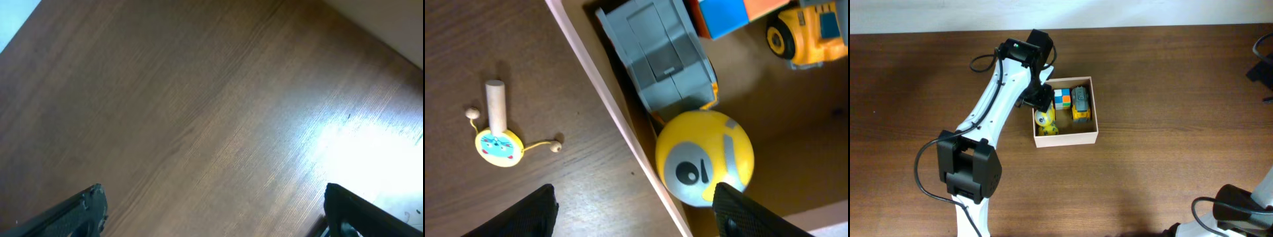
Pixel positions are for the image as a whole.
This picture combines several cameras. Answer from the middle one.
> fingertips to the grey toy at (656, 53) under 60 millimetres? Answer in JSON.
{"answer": false}
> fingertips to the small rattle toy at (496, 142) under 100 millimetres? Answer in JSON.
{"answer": false}
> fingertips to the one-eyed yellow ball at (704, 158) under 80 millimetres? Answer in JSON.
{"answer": true}
